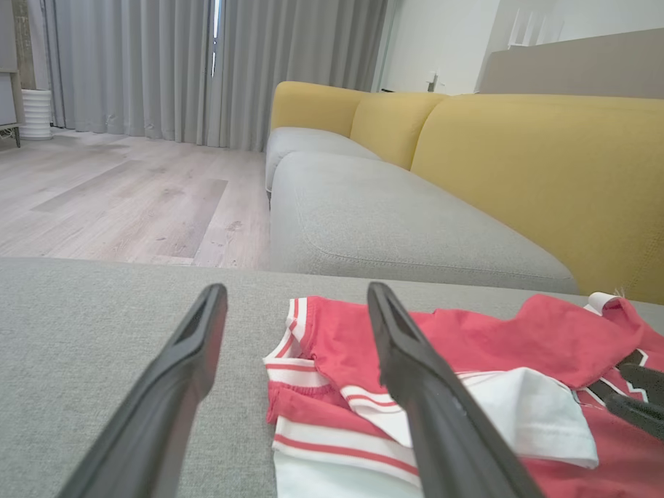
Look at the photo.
The distance from the camera to the yellow backrest near column 557, row 177 is 86.7cm.
Relative to the camera, the spot at column 595, row 456 sits at a depth of 19.6cm.
Of the spot at column 304, row 272 and the spot at column 55, row 298, the one with the larger depth is the spot at column 304, row 272.
The distance between the lens and the spot at column 217, row 444 is 18.6cm.
